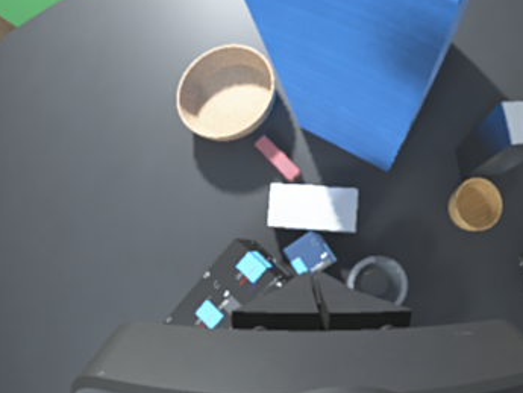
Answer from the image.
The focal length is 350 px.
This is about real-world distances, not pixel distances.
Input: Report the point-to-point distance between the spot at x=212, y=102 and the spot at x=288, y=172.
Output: 11.3 centimeters
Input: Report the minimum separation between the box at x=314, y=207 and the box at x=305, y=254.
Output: 0.4 centimeters
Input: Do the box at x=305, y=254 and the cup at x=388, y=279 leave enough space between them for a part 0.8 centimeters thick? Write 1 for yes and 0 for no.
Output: 1
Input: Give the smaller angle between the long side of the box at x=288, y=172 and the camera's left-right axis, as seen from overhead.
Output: 48°
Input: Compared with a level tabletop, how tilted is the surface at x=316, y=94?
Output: 90°
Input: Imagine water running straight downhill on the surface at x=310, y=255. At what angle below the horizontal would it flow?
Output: 0°
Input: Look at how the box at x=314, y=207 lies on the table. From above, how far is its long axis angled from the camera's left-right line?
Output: 5°
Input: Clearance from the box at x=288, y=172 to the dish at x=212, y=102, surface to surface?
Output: 1.0 centimeters
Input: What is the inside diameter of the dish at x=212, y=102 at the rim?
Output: 9.6 centimeters
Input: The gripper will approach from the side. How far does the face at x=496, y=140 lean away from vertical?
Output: 0°
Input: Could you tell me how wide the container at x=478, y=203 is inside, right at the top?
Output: 4.2 centimeters
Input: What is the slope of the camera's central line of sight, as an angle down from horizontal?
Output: 73°
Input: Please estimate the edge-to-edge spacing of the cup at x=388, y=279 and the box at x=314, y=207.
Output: 2.4 centimeters
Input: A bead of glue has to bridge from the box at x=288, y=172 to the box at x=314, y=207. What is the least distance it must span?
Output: 0.6 centimeters
